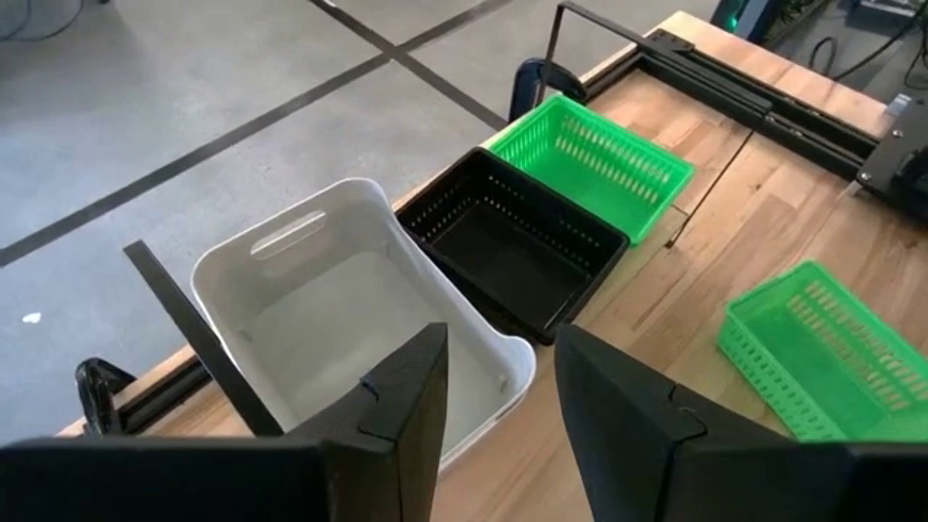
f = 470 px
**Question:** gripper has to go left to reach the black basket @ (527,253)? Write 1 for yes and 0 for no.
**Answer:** 0

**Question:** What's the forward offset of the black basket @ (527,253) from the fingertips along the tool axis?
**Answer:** Close to 35.2 cm.

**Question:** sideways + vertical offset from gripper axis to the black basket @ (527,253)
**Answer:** It's 4.8 cm to the right and 9.4 cm down in the gripper's frame.

